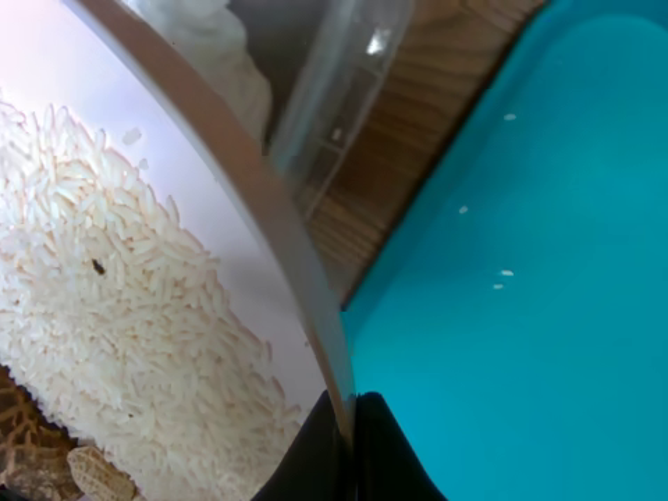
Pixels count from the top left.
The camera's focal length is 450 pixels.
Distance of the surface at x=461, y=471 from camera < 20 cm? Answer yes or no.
no

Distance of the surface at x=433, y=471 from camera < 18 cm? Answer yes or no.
no

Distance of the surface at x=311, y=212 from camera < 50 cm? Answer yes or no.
yes

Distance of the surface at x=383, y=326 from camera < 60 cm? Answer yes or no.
yes

